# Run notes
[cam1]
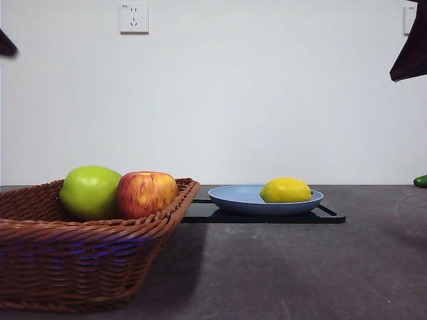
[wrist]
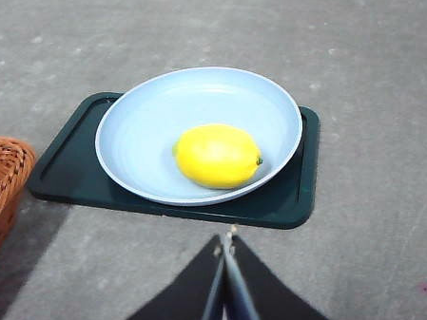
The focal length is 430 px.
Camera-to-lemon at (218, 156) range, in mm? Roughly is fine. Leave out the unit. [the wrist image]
348
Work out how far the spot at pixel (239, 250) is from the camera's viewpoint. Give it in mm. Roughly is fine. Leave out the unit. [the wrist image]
115
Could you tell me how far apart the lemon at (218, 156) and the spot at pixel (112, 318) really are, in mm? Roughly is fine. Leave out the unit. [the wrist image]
145
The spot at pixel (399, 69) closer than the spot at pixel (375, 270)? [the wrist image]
no
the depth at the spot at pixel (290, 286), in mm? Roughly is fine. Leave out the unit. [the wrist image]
315
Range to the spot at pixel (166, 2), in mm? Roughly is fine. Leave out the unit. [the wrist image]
698
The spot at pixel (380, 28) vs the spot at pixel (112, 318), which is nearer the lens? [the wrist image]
spot at pixel (112, 318)
